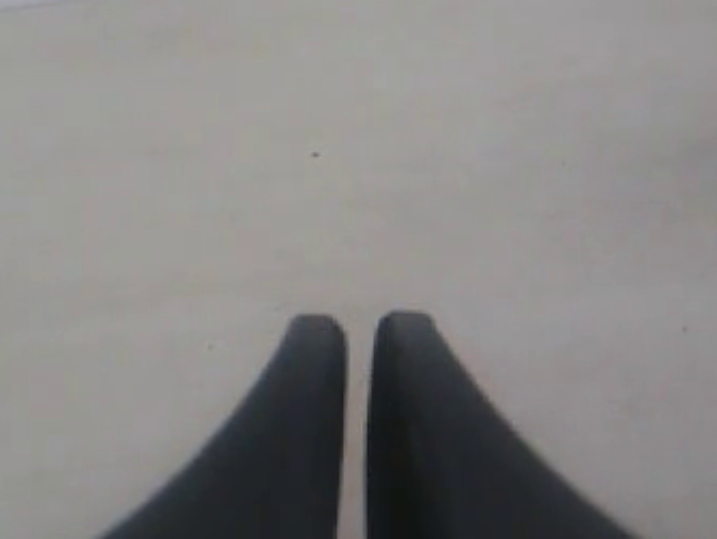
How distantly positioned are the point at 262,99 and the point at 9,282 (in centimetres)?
16.0

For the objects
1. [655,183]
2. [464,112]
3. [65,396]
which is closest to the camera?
[65,396]

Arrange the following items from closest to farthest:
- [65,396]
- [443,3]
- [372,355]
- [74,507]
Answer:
[372,355]
[74,507]
[65,396]
[443,3]

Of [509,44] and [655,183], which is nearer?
[655,183]

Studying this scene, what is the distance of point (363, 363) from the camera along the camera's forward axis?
0.106 m

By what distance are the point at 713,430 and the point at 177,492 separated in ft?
0.954

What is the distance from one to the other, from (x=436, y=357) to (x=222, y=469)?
2.7 cm

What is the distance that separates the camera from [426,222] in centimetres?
43.8

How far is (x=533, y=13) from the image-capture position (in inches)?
22.62

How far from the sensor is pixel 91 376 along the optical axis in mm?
393

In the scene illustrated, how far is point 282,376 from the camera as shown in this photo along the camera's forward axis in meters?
0.098

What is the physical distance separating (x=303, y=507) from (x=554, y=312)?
320 mm

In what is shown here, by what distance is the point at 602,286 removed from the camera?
1.300ft

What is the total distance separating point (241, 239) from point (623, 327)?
0.529 ft

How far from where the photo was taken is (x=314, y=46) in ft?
1.889

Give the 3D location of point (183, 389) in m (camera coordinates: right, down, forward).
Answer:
(-0.062, 0.042, 0.382)

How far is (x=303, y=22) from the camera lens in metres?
0.598

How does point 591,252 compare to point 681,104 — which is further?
point 681,104

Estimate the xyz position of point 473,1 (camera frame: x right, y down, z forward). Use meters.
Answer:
(0.066, -0.154, 0.595)

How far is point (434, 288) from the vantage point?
406mm

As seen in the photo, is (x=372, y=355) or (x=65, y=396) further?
(x=65, y=396)

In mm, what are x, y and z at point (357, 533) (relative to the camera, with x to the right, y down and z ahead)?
(0, 27, 113)

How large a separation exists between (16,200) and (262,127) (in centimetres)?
11.9
